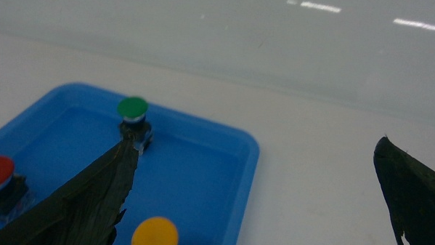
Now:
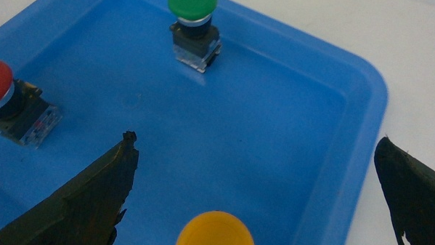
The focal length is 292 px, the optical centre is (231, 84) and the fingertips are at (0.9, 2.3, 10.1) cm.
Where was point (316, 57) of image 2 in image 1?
[216, 134]
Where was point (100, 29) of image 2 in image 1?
[62, 134]
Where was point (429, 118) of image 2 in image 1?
[290, 162]
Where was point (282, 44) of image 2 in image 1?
[195, 129]
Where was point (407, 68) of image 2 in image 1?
[275, 134]
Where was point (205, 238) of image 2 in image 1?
[148, 232]
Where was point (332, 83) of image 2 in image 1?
[228, 150]
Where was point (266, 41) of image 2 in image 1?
[184, 128]
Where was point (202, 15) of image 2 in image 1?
[139, 114]
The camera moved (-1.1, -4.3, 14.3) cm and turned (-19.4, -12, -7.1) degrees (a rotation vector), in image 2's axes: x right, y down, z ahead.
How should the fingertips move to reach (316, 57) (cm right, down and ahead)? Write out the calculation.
Same point in image 1: (216, 134)
Lens distortion: small
Without the rotation = (216, 134) rotated by (19.4, 12, 7.1) degrees = (278, 36)
Disparity in x = 278 - 316 = -38 px
Pixels from centre = 278 - 231 = 47 px
Depth = (focal length × move right - pixels from centre × move ahead) / disparity = (292 × (-1.1) - 47 × 14.3) / (-38) = (-321.2 - 672.1) / (-38) = -993.3 / (-38) = 26.1 cm
Right of the camera = (x - centre x) × depth / focal length = (316 - 231) × 26.1 / 292 = 7.6 cm
Down from the camera = (y - centre y) × depth / focal length = (57 - 84) × 26.1 / 292 = -2.4 cm
From the fingertips = (right, down, depth) - fingertips = (7.6, -2.4, 26.1) - (0.9, 2.3, 10.1) = (6.7, -4.7, 16.0) cm
Is that point where the fingertips would close? no
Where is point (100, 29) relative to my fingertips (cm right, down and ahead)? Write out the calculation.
Same point in image 1: (62, 134)
Lens distortion: small
Without the rotation = (62, 134) rotated by (19.4, 12, 7.1) degrees = (136, 18)
Disparity in x = 136 - 100 = 36 px
Pixels from centre = 136 - 231 = -95 px
Depth = (focal length × move right - pixels from centre × move ahead) / disparity = (292 × (-1.1) - (-95) × 14.3) / 36 = (-321.2 - (-1358.5)) / 36 = 1037.3 / 36 = 28.8 cm
Right of the camera = (x - centre x) × depth / focal length = (100 - 231) × 28.8 / 292 = -12.9 cm
Down from the camera = (y - centre y) × depth / focal length = (29 - 84) × 28.8 / 292 = -5.4 cm
From the fingertips = (right, down, depth) - fingertips = (-12.9, -5.4, 28.8) - (0.9, 2.3, 10.1) = (-13.8, -7.7, 18.7) cm
Is that point where the fingertips would close? no
